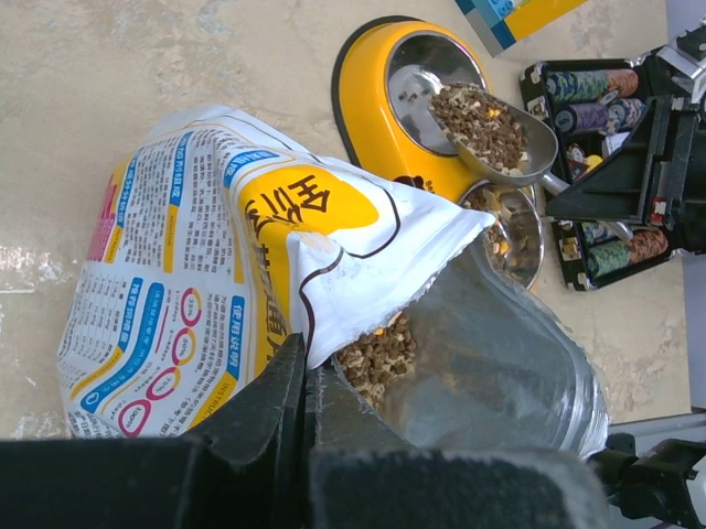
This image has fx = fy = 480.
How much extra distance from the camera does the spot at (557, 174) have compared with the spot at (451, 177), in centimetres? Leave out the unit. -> 10.2
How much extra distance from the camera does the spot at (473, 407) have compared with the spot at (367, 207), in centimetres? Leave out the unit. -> 10.3
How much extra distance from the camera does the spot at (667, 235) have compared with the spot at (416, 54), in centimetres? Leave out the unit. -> 17.5
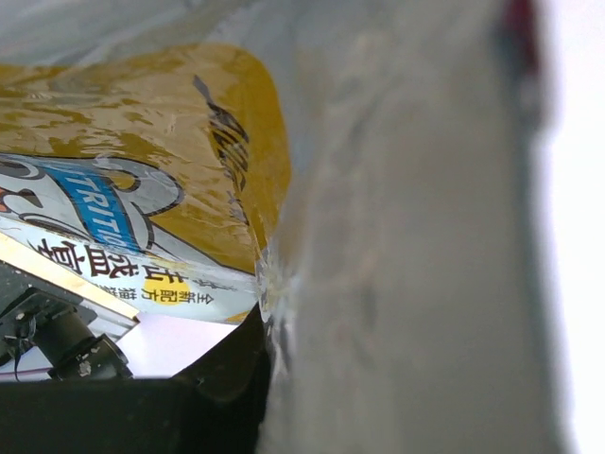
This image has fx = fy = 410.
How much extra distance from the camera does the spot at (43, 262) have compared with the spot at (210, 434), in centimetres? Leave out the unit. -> 45.1
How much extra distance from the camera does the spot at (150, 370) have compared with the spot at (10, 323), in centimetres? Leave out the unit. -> 34.4
